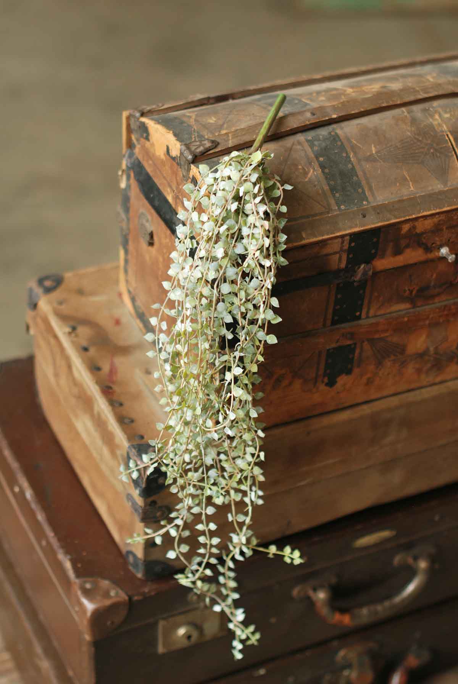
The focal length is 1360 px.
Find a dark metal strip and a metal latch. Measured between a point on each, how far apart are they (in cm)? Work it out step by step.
Dark metal strip: pixel (152, 192), depth ~ 113.6 cm
Metal latch: pixel (190, 629), depth ~ 120.1 cm
Difference in the image plane ~ 37.9 cm
Depth difference = 120.1 - 113.6 = 6.5 cm
Total distance = sqrt(difference in the image plane**2 + depth difference**2) = sqrt(37.9**2 + 6.5**2) = 38.5 cm
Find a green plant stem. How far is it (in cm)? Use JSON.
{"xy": [268, 123], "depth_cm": 105.9}
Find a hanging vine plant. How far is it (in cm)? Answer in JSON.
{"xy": [217, 371], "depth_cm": 104.1}
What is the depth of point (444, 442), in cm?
124.7
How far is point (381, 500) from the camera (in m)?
1.252
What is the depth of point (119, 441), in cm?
113.4
